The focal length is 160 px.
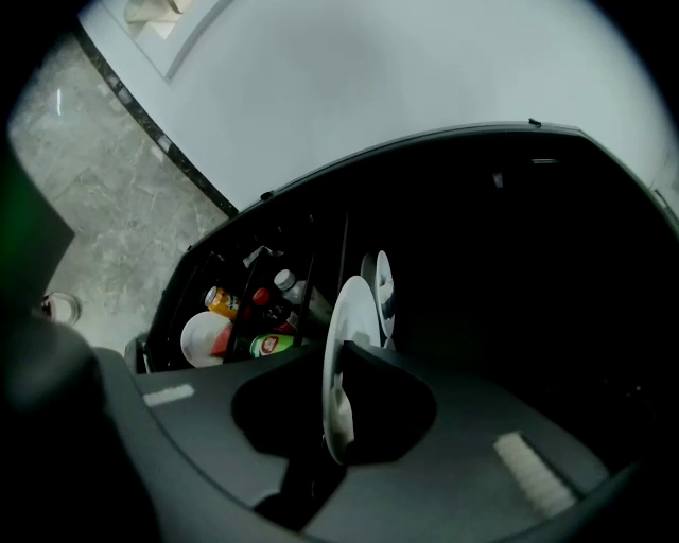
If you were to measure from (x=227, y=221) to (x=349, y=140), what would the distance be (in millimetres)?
382

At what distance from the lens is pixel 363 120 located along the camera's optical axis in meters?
0.331

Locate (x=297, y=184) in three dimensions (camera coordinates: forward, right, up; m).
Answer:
(0.205, -0.060, 0.116)

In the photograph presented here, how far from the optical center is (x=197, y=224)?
1.800ft

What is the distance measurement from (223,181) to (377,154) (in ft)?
2.183

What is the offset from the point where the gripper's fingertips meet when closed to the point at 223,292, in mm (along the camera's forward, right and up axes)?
(244, -288, -9)

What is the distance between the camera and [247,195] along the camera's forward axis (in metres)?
0.575

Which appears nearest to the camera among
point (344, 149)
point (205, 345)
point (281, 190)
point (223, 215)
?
point (281, 190)

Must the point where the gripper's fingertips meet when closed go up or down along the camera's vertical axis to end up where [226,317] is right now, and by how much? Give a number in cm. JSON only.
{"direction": "down", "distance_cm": 8.0}

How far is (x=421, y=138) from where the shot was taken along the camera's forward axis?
0.137 meters

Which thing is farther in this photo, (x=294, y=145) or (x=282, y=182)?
(x=282, y=182)

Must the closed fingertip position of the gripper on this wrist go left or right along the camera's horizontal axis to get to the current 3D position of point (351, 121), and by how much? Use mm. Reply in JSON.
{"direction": "right", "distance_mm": 37}

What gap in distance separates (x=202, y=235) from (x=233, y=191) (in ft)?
0.794

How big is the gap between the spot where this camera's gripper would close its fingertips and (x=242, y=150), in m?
0.631

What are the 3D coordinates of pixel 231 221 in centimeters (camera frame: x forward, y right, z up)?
(27.9, -21.7, 9.3)

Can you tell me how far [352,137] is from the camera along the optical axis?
37.3 centimetres

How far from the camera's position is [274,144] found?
40.6 centimetres

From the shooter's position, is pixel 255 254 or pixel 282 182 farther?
pixel 282 182

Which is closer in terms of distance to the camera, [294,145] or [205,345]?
[205,345]

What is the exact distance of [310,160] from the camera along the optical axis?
44.4 cm

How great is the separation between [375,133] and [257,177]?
0.427 m

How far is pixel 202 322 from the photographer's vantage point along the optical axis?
0.325m

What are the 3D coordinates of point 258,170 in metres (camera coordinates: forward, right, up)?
(0.480, -0.290, 0.344)

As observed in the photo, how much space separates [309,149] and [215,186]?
0.449m

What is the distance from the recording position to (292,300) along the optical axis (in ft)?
1.045

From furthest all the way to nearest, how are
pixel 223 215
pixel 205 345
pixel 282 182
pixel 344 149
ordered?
pixel 223 215 > pixel 282 182 > pixel 344 149 > pixel 205 345

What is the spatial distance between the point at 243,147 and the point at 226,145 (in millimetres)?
70
